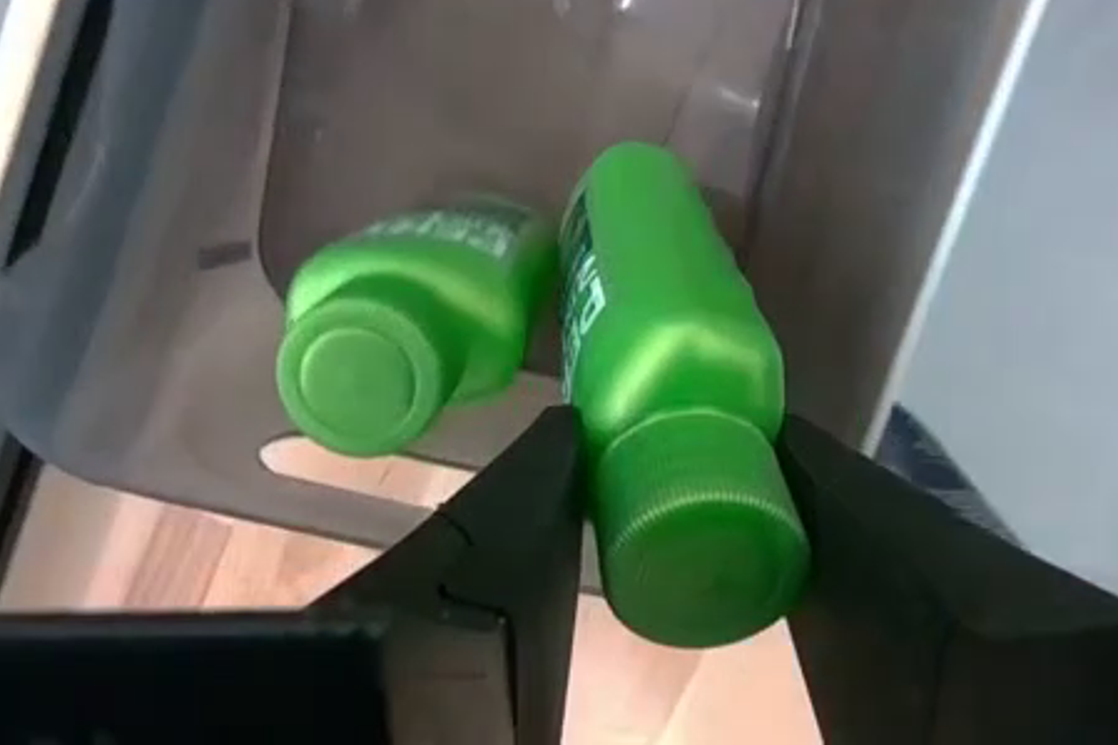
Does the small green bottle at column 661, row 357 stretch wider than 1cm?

yes

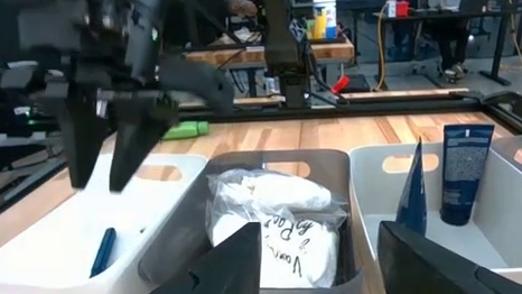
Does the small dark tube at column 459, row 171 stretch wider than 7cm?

no

